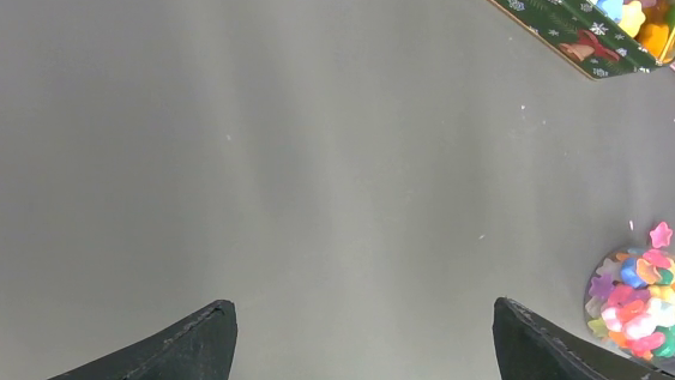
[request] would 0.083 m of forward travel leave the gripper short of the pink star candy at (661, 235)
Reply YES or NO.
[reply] YES
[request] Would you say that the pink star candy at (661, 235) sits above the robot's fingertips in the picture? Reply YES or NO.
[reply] YES
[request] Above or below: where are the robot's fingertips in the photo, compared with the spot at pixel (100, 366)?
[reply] above
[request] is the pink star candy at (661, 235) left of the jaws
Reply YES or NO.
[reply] NO
